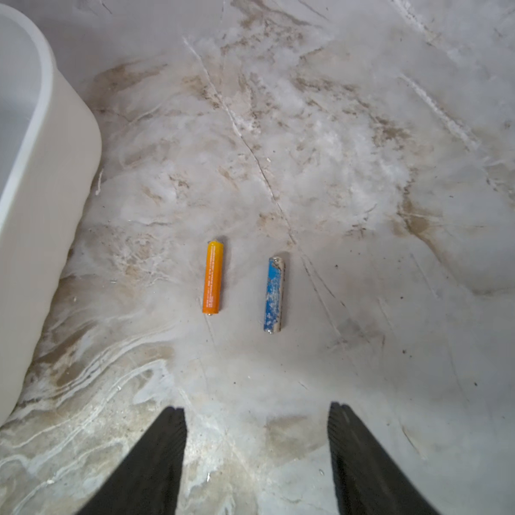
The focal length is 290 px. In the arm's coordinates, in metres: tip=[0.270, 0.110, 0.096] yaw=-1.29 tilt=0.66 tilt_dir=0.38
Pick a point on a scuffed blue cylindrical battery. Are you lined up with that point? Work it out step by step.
Scuffed blue cylindrical battery: at (273, 295)
Where the gripper would land if lowered vertically: (270, 372)
Gap right in the picture ~ 0.002 m
Gap up in the picture ~ 0.043 m
Picture right, in the arm's axes = (cos(yaw), sin(yaw)) = (cos(-1.29), sin(-1.29)) = (0.277, -0.961)
Picture up, in the arm's axes = (-sin(yaw), cos(yaw)) = (0.961, 0.277)
Move = gap right * picture right + gap up * picture up = 0.002 * (0.277, -0.961) + 0.043 * (0.961, 0.277) = (0.042, 0.010) m
Target = tip + move = (0.270, 0.110) + (0.042, 0.010) = (0.312, 0.120) m
Distance to move = sqrt(0.042**2 + 0.010**2) = 0.043 m
Lined up (within 0.02 m)? 0.043 >= 0.02, so no
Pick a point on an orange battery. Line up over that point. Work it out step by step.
Orange battery: at (213, 277)
Where the gripper would land if lowered vertically: (270, 372)
Gap right in the picture ~ -0.035 m
Gap up in the picture ~ 0.054 m
Picture right, in the arm's axes = (cos(yaw), sin(yaw)) = (cos(-1.29), sin(-1.29)) = (0.277, -0.961)
Picture up, in the arm's axes = (-sin(yaw), cos(yaw)) = (0.961, 0.277)
Move = gap right * picture right + gap up * picture up = -0.035 * (0.277, -0.961) + 0.054 * (0.961, 0.277) = (0.042, 0.049) m
Target = tip + move = (0.270, 0.110) + (0.042, 0.049) = (0.312, 0.159) m
Distance to move = sqrt(0.042**2 + 0.049**2) = 0.065 m
Lined up to begin with (within 0.02 m)? 0.065 >= 0.02, so no
